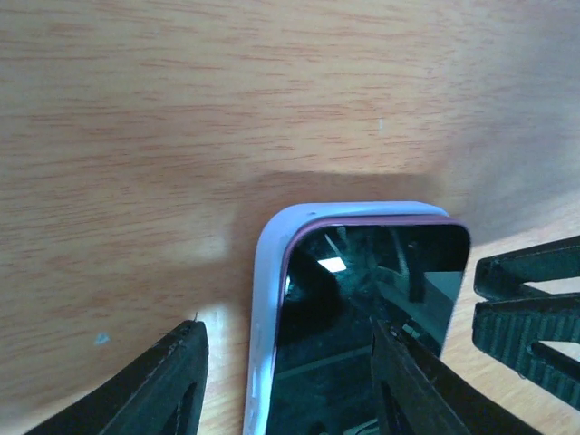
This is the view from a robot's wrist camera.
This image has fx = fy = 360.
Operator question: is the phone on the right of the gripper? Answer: yes
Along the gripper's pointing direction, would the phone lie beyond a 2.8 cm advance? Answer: no
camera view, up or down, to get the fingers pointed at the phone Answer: up
